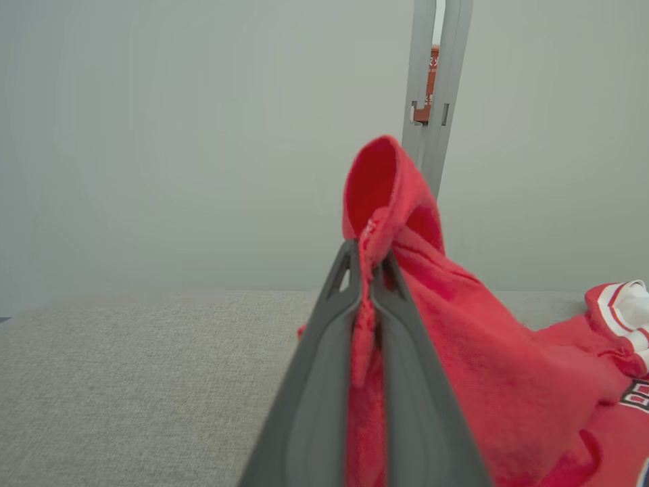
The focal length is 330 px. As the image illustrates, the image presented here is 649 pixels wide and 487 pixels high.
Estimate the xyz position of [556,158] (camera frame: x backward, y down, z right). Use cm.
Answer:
(-53.3, -14.9, 40.7)

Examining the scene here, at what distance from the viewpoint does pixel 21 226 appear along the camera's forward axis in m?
0.643

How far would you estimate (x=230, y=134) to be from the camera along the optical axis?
53.8cm

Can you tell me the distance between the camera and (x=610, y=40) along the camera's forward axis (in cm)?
43.1

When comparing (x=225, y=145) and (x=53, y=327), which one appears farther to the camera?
(x=225, y=145)

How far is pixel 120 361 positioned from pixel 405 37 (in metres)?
0.511

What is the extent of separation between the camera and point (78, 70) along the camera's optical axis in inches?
19.50

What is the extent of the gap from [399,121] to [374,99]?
5.3 cm

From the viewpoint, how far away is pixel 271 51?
0.471 metres

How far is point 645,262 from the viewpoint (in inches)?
25.34

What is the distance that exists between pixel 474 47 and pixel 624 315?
40.4 centimetres

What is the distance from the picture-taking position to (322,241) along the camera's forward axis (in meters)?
0.641

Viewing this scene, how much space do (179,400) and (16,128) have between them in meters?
0.580

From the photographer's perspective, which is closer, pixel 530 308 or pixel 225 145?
pixel 530 308

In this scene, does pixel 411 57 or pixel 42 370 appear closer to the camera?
pixel 42 370

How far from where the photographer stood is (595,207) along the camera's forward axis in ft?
1.905

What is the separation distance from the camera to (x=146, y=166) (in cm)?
57.2

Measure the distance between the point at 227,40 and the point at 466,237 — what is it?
0.527 meters

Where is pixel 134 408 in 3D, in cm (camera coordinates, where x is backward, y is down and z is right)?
(-23.2, 11.2, -12.8)

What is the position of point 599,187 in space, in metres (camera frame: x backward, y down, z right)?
(-0.558, -0.104, 0.514)

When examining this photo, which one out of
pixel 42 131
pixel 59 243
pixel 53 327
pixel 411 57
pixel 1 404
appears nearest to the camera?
pixel 1 404

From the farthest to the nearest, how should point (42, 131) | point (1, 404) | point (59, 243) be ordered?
point (59, 243)
point (42, 131)
point (1, 404)

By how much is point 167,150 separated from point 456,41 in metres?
0.483
